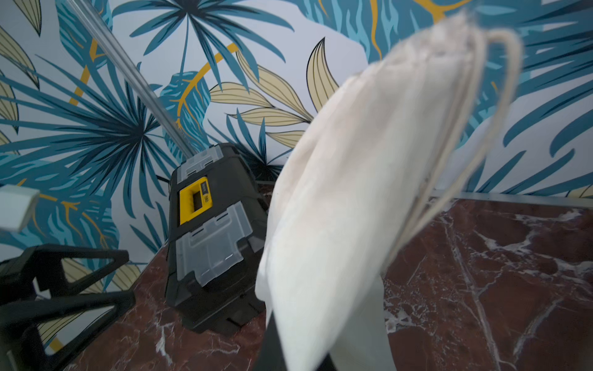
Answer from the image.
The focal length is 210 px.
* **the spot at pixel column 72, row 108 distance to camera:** 20.6 inches
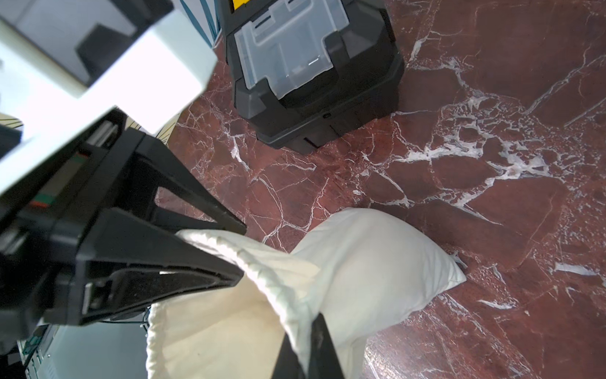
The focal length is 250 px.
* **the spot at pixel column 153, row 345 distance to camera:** 5.7 inches
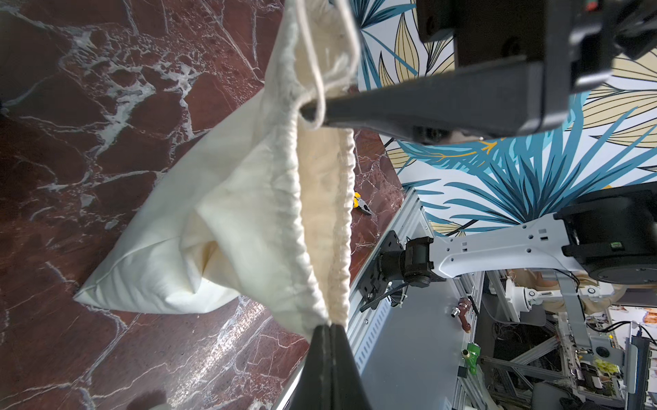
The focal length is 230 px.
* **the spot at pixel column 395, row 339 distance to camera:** 21.6 inches
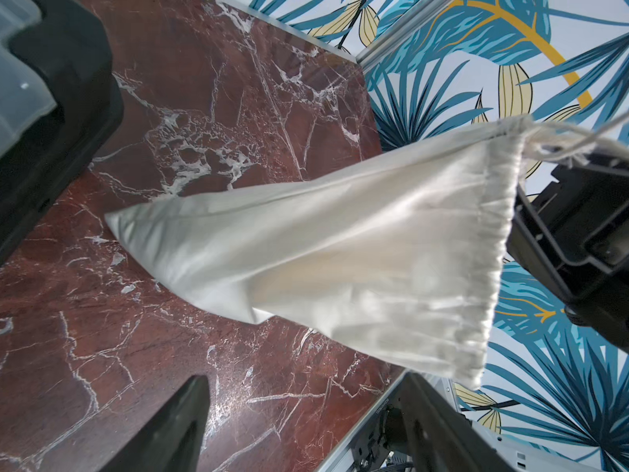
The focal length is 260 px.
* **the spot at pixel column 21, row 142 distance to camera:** 4.8 inches
